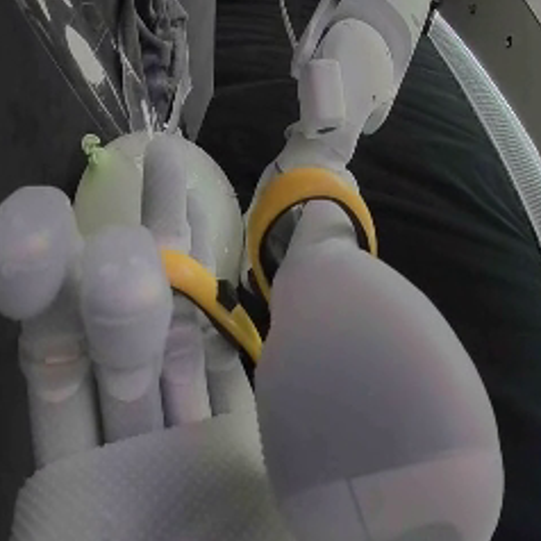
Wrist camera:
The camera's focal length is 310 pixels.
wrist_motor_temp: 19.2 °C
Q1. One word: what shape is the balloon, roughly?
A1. Round

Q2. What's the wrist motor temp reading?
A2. 19.2 °C

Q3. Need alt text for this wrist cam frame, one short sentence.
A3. A robot hand holds yellow-handled scissors beside a pale green balloon.

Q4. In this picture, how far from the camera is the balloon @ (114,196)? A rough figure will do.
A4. 0.2 metres

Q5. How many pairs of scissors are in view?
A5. Just one

